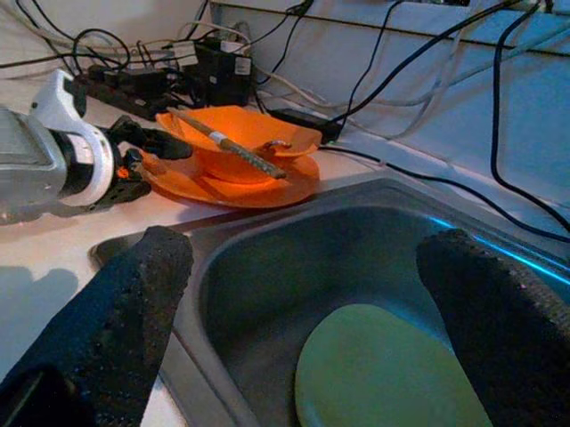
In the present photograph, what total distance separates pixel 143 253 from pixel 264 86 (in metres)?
0.751

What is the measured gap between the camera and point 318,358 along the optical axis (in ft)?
1.329

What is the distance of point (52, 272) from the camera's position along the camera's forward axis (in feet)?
0.857

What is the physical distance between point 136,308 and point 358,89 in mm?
587

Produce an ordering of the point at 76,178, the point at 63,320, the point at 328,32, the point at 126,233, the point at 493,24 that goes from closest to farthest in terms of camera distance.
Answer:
the point at 63,320 → the point at 76,178 → the point at 126,233 → the point at 493,24 → the point at 328,32

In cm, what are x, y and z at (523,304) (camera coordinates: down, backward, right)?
(1.9, -6.8, 4.6)

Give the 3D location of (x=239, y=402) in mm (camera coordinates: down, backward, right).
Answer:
(108, -196, -26)

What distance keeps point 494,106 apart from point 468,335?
0.388 meters

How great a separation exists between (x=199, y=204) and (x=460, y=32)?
383mm

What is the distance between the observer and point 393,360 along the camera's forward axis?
41.4cm

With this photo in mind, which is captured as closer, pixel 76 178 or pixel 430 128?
pixel 76 178

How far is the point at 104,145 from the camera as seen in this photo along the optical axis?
28.0 centimetres

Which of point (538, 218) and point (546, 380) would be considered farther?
point (538, 218)

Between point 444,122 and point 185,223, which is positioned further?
point 444,122

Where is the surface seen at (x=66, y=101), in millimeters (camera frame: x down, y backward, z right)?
(-86, -287, -178)

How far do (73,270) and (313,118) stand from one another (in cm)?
49.2

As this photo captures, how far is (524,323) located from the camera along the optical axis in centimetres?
6.7

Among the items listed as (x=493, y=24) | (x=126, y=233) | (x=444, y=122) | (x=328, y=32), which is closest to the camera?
(x=126, y=233)

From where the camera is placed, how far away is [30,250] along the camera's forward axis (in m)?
0.279

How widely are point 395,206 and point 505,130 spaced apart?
0.167 m

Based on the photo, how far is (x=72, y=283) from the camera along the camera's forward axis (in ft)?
0.834

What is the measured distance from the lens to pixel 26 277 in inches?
10.02

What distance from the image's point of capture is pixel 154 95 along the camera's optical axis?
621mm
